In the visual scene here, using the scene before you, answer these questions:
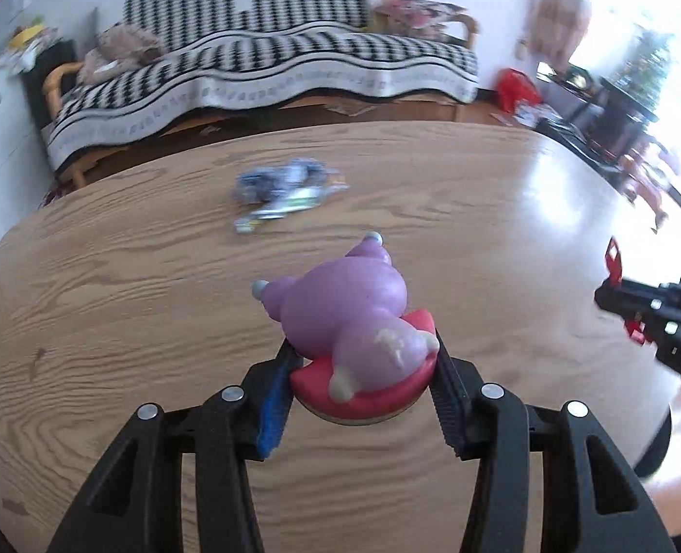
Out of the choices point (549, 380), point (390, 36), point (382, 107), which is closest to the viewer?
point (549, 380)

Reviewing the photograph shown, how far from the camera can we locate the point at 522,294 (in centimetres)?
22.4

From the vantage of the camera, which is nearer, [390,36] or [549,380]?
[549,380]

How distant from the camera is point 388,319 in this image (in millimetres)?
91

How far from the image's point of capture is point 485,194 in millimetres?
308

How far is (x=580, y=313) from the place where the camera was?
8.29 inches

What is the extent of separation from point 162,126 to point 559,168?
3.397 feet

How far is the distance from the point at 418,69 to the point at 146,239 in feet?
3.329

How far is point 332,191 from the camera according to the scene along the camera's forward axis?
0.288 meters

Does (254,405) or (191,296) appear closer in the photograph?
(254,405)

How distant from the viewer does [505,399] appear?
6.8 cm

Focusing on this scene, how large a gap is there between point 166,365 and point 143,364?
2.1cm

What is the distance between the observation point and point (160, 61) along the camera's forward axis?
0.696m

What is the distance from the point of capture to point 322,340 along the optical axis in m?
0.095

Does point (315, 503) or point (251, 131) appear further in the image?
point (251, 131)

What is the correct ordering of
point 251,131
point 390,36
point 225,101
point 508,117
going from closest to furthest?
point 225,101
point 390,36
point 251,131
point 508,117

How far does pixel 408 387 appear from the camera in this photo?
85 millimetres

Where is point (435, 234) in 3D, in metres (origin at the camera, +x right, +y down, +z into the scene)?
(0.088, -0.039, 0.264)

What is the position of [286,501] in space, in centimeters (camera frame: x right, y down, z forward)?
(-3.3, 13.0, 13.5)

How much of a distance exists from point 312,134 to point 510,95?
2155 mm

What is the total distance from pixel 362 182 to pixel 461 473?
281 millimetres

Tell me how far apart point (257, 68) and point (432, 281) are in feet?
2.813

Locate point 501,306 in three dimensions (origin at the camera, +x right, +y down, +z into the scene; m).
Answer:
(0.130, 0.025, 0.217)
